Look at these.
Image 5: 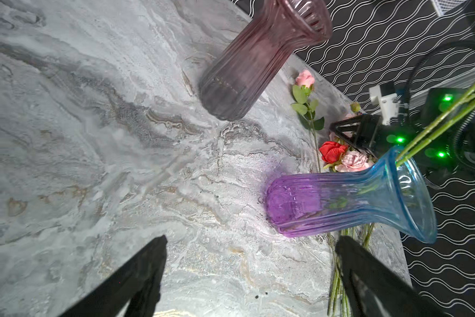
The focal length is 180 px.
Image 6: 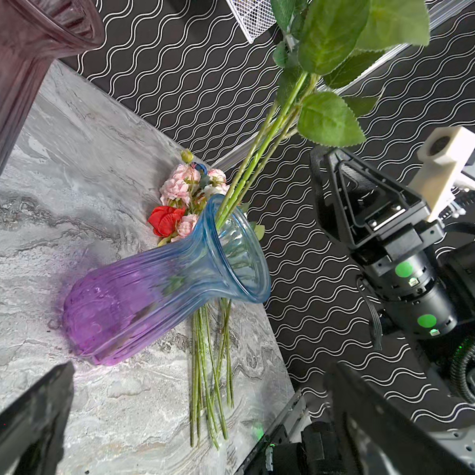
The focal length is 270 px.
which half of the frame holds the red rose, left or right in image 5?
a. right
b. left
a

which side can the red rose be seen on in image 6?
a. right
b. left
b

